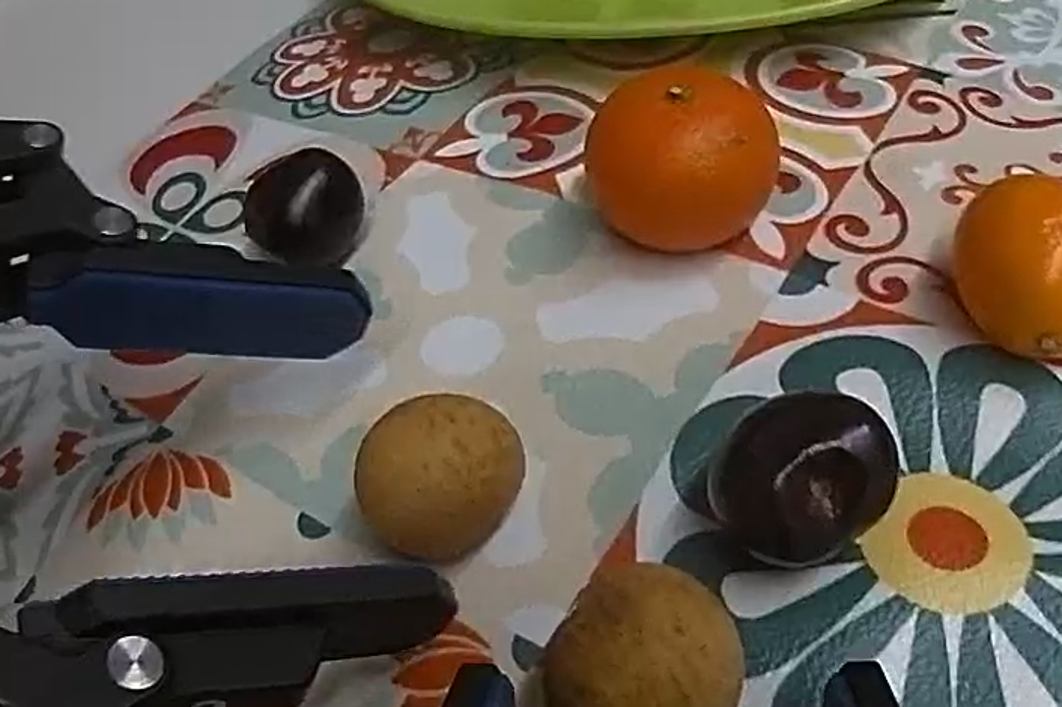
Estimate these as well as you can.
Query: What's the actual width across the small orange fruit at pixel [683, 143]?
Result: 4 centimetres
